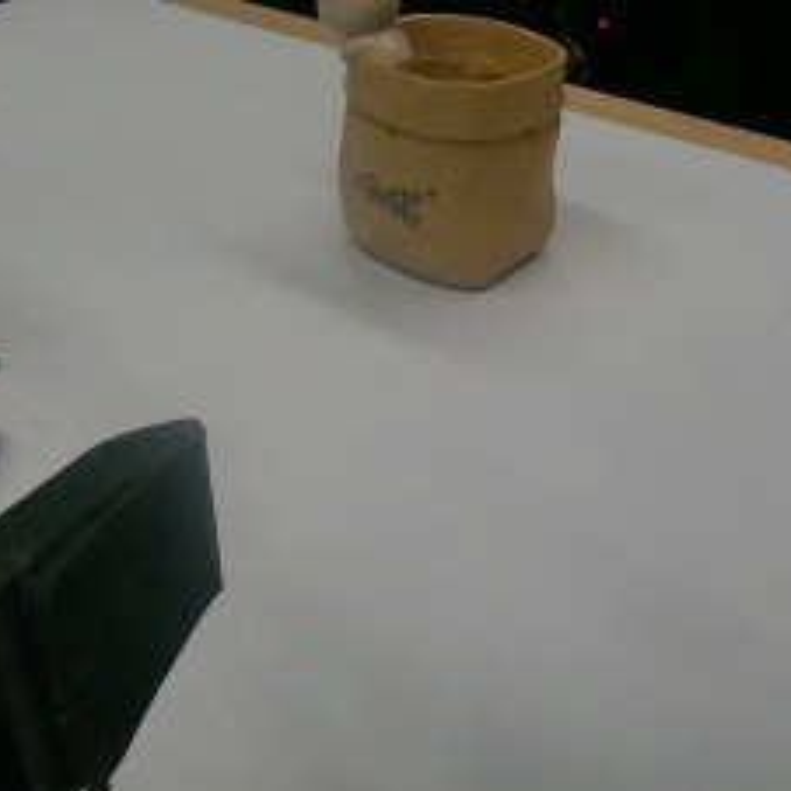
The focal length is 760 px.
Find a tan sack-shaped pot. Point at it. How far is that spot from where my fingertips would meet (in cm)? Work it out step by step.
Where the fingertips would meet: at (558, 478), depth: about 11.2 cm
Tan sack-shaped pot: at (453, 113), depth: about 24.1 cm
Forward = object depth - fingertip depth = 24.1 - 11.2 = 12.9 cm
Right of the fingertips: about -2.3 cm
Down from the fingertips: about -10.6 cm
Total distance = sqrt(forward^2 + right^2 + down^2) = sqrt(12.9^2 + (-2.3)^2 + (-10.6)^2) = 16.9 cm
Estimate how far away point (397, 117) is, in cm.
24.9
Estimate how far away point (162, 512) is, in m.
0.079
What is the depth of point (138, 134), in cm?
38.5
